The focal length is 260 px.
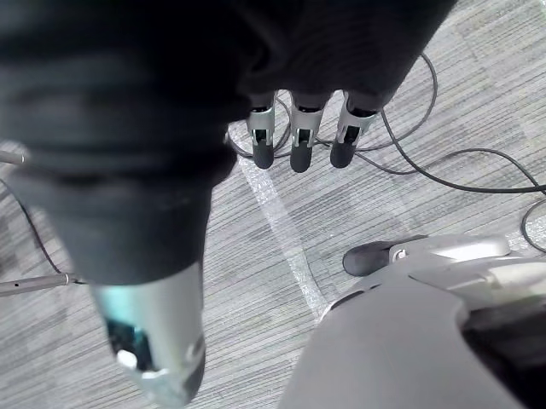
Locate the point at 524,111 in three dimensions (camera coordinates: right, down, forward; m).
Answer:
(0.532, -0.214, 0.526)

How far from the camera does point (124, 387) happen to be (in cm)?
76.1

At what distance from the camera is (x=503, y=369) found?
0.079m

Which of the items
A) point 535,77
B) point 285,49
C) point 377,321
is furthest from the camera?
point 535,77

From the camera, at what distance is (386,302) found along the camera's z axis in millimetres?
136

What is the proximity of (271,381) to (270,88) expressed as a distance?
2.317 ft

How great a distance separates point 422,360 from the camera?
0.288 feet

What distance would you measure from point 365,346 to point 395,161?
563mm

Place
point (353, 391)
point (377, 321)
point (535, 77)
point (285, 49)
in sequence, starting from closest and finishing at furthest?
point (285, 49)
point (353, 391)
point (377, 321)
point (535, 77)

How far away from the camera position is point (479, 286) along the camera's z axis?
12.4 cm

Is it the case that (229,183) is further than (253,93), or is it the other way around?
(229,183)

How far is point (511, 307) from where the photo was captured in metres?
0.105

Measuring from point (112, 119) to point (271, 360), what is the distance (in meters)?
0.694

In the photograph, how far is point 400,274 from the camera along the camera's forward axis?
0.667 feet

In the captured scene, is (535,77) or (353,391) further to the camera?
(535,77)

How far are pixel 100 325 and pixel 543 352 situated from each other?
0.966 metres

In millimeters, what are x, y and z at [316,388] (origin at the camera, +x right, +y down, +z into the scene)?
(20, 68, 102)

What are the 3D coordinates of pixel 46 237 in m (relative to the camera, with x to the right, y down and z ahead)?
(-0.723, 0.075, 0.852)

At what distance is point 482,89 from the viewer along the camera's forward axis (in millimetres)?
545

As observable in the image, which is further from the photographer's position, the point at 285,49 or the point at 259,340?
the point at 259,340

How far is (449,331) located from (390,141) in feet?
1.871

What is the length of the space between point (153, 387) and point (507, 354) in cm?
11.1

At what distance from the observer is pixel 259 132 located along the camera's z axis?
15.4 cm
